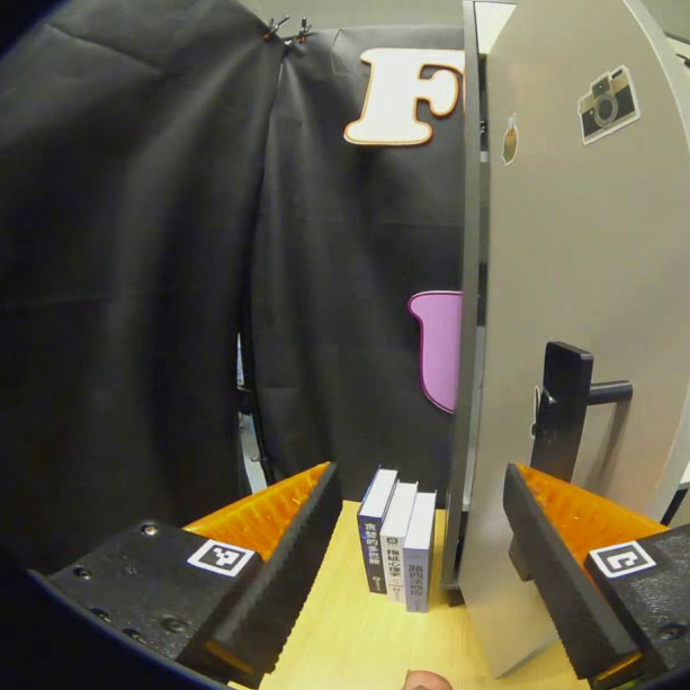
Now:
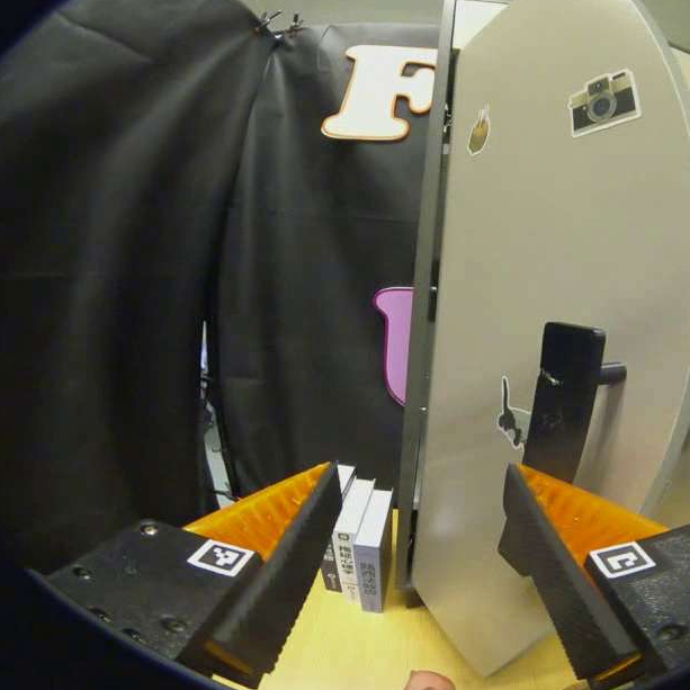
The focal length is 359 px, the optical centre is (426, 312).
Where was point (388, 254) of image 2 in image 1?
[422, 259]
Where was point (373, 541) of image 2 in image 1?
[421, 544]
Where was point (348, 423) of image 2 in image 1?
[388, 428]
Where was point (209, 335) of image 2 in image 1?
[244, 347]
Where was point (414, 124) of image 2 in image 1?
[437, 127]
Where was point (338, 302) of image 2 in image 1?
[372, 308]
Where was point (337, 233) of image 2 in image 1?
[367, 239]
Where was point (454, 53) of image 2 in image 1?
[481, 58]
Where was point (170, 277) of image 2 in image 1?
[202, 291]
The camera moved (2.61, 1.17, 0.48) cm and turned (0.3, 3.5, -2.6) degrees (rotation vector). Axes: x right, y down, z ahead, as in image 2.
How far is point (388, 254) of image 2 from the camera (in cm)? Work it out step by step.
Same point in image 1: (422, 259)
Lens distortion: too large to triangulate
Depth ~ 70.1 cm
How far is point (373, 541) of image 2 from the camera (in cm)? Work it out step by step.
Same point in image 1: (421, 544)
Lens distortion: too large to triangulate
Depth ~ 38.7 cm
